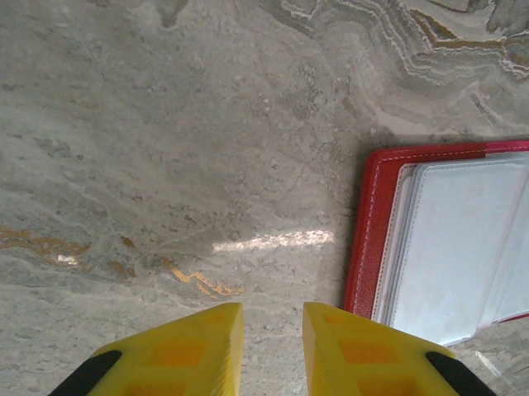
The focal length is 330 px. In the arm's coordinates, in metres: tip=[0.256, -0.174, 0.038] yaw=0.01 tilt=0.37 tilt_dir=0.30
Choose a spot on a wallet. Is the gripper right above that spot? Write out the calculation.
Wallet: at (440, 268)
Spot straight below the gripper: (247, 272)
Offset right in the image ≈ 0.083 m
Offset up in the image ≈ -0.012 m
Image right, in the arm's axes = (cos(yaw), sin(yaw)) = (cos(0.01), sin(0.01)) = (1.000, 0.010)
Image up, in the arm's axes = (-sin(yaw), cos(yaw)) = (-0.010, 1.000)
Move = offset right × image right + offset up × image up = 0.083 × (1.000, 0.010) + (-0.012) × (-0.010, 1.000) = (0.083, -0.011) m
Goal = tip + move = (0.256, -0.174) + (0.083, -0.011) = (0.339, -0.185) m
Distance to move = √(0.083² + (-0.011)²) = 0.084 m
Lined up (within 0.02 m)? 0.084 ≥ 0.02, so no
